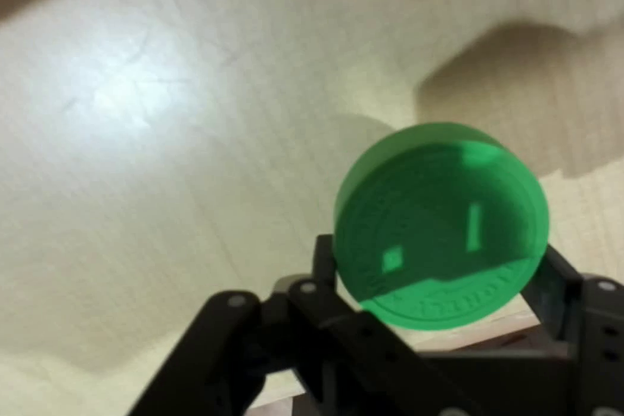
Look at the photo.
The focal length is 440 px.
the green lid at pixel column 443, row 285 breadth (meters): 0.067
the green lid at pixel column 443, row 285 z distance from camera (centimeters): 14.7
